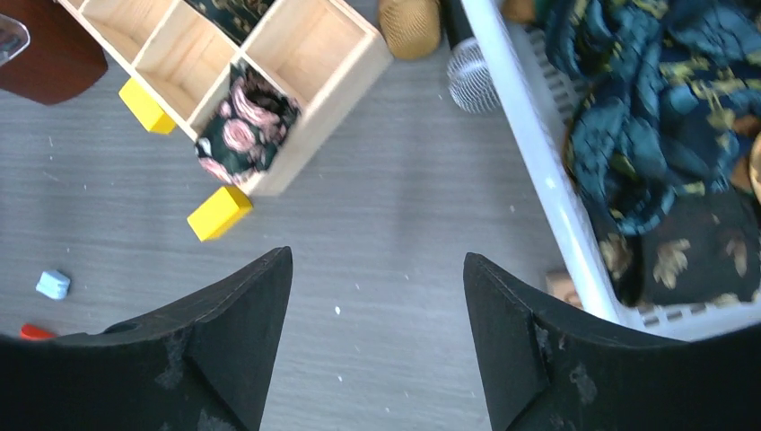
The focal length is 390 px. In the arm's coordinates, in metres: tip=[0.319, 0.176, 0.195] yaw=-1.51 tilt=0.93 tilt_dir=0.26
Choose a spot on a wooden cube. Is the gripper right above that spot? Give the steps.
Wooden cube: pixel (225, 206)
Where the gripper would land: (435, 240)
Gap right in the picture ≈ -0.181 m
Gap up in the picture ≈ 0.029 m
Picture right, in the arm's axes = (cos(yaw), sin(yaw)) = (cos(-1.51), sin(-1.51)) = (0.061, -0.998)
Picture up, in the arm's axes = (-sin(yaw), cos(yaw)) = (0.998, 0.061)
Move = gap right × picture right + gap up × picture up = -0.181 × (0.061, -0.998) + 0.029 × (0.998, 0.061) = (0.018, 0.182) m
New position = tip + move = (0.319, 0.176) + (0.018, 0.182) = (0.337, 0.358) m
Length of the move = √(0.018² + 0.182²) = 0.183 m
Lined up (within 0.02 m)? 0.183 ≥ 0.02, so no
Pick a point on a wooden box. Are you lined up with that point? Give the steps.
Wooden box: pixel (312, 47)
Where the gripper would land: (435, 240)
Gap right in the picture ≈ -0.107 m
Gap up in the picture ≈ 0.171 m
Picture right, in the arm's axes = (cos(yaw), sin(yaw)) = (cos(-1.51), sin(-1.51)) = (0.061, -0.998)
Picture up, in the arm's axes = (-sin(yaw), cos(yaw)) = (0.998, 0.061)
Move = gap right × picture right + gap up × picture up = -0.107 × (0.061, -0.998) + 0.171 × (0.998, 0.061) = (0.164, 0.117) m
New position = tip + move = (0.319, 0.176) + (0.164, 0.117) = (0.483, 0.293) m
Length of the move = √(0.164² + 0.117²) = 0.201 m
Lined up (within 0.02 m)? 0.201 ≥ 0.02, so no
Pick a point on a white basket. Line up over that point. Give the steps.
White basket: pixel (712, 322)
Where the gripper would land: (435, 240)
Gap right in the picture ≈ 0.199 m
Gap up in the picture ≈ -0.055 m
Picture right, in the arm's axes = (cos(yaw), sin(yaw)) = (cos(-1.51), sin(-1.51)) = (0.061, -0.998)
Picture up, in the arm's axes = (-sin(yaw), cos(yaw)) = (0.998, 0.061)
Move = gap right × picture right + gap up × picture up = 0.199 × (0.061, -0.998) + (-0.055) × (0.998, 0.061) = (-0.043, -0.202) m
New position = tip + move = (0.319, 0.176) + (-0.043, -0.202) = (0.276, -0.026) m
Length of the move = √((-0.043)² + (-0.202)²) = 0.207 m
Lined up before moving (within 0.02 m)? 0.207 ≥ 0.02, so no
